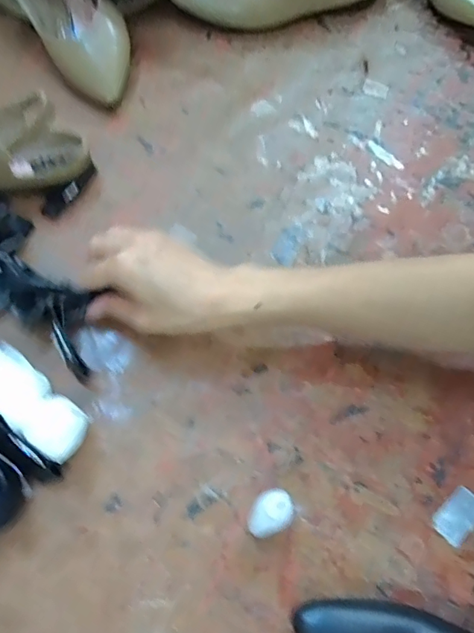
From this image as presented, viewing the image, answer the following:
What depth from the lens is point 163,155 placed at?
0.485 m

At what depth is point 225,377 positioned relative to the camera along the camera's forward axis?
0.380 metres

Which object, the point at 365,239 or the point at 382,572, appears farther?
the point at 365,239

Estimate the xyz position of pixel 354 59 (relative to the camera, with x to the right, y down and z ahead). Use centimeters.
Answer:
(12.8, -28.2, 55.9)

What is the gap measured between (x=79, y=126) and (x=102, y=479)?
14.27 inches

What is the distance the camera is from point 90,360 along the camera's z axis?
37.9 cm

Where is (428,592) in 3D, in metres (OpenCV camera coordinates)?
(0.130, 0.189, 0.318)

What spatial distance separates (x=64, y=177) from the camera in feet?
1.437

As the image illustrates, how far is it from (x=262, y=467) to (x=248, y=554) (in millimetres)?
62

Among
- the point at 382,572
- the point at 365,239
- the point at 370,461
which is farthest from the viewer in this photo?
the point at 365,239

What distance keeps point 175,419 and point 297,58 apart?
0.428m

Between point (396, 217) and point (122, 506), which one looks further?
point (396, 217)

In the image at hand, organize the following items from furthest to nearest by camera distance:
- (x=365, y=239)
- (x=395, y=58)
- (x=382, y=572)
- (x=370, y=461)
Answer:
(x=395, y=58), (x=365, y=239), (x=370, y=461), (x=382, y=572)

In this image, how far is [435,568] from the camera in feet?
1.070

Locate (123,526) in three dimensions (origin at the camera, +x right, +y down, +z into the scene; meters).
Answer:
(-0.082, 0.153, 0.324)

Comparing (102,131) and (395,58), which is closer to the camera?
(102,131)

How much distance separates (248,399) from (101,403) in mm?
117

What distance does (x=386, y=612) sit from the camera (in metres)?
0.294

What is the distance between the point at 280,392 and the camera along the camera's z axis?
378mm

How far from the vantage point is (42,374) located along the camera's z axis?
36.1cm

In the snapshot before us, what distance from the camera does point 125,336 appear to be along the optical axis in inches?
15.60

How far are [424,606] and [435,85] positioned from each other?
19.95 inches

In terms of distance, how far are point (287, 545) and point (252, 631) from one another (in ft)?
0.196
